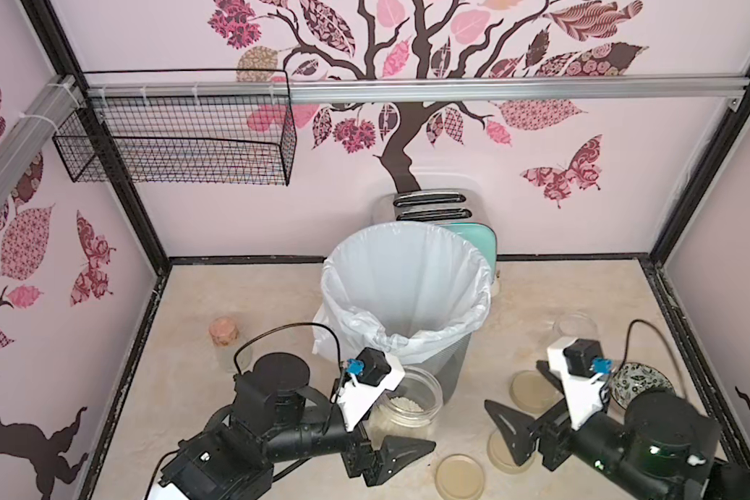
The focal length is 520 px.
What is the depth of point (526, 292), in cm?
118.0
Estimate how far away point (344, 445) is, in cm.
58.7
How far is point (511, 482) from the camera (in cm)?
89.9
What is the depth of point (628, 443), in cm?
49.4
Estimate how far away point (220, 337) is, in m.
0.961
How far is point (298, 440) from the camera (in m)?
0.561
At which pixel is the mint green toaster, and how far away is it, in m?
(463, 212), 1.075 m
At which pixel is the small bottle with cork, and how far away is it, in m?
(223, 330), 0.967 m
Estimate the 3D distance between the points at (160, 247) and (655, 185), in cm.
113.4
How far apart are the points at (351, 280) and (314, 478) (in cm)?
35.1
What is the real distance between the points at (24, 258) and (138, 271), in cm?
38.8
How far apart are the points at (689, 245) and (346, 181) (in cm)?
79.4
